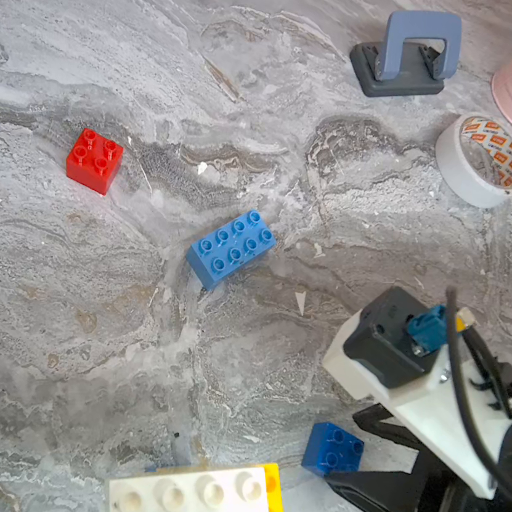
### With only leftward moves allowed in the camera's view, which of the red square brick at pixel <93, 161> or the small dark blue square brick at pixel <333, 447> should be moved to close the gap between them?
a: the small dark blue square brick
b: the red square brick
a

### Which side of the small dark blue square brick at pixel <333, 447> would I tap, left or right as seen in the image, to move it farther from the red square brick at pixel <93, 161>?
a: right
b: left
b

